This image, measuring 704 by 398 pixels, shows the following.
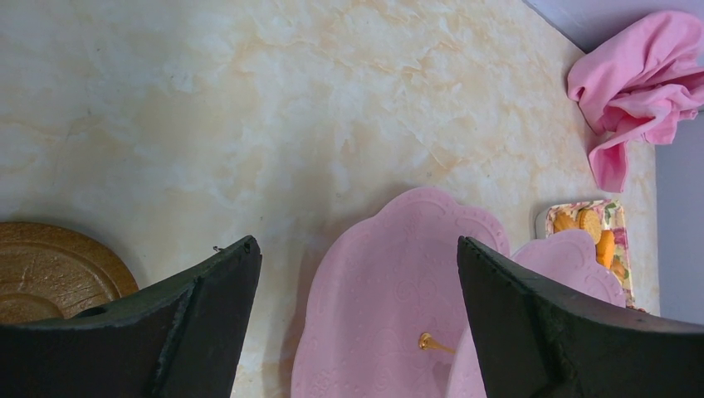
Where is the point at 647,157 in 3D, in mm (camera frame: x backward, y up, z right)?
(-631, 75, 515)

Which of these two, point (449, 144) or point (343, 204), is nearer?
point (343, 204)

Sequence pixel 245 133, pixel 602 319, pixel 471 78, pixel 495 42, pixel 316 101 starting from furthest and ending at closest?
pixel 495 42 → pixel 471 78 → pixel 316 101 → pixel 245 133 → pixel 602 319

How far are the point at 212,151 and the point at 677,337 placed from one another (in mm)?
238

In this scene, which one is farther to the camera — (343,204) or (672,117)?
(672,117)

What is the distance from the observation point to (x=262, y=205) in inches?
9.80

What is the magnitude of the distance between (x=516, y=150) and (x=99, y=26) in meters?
0.40

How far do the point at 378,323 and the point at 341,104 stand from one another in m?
0.18

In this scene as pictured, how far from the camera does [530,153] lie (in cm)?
42.9

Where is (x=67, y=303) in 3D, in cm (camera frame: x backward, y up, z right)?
(-18.1, -5.3, -14.8)

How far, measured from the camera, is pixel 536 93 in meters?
0.45

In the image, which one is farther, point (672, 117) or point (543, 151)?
point (672, 117)

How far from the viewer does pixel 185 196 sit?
0.22 meters

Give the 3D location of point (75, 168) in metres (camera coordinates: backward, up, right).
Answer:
(-0.194, 0.017, -0.155)

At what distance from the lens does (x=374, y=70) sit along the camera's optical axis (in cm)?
31.3

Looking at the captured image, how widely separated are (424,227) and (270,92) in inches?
6.51

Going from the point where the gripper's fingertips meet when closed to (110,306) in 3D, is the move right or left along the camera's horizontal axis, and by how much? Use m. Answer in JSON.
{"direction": "left", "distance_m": 0.056}

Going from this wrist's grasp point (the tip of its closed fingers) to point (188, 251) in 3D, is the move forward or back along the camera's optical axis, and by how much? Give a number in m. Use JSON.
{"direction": "forward", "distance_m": 0.071}

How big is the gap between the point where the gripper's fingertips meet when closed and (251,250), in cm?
4.3

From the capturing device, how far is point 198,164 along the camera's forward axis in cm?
22.8

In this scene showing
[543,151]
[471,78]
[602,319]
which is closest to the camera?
[602,319]

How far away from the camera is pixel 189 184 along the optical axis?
0.23 m

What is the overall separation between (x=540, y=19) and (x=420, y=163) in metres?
0.31

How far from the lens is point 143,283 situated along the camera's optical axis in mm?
206

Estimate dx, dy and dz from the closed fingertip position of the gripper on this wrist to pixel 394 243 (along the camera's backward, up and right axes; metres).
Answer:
(-0.145, -0.017, 0.030)

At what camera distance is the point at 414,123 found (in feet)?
1.09

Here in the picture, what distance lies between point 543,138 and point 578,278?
0.25 meters
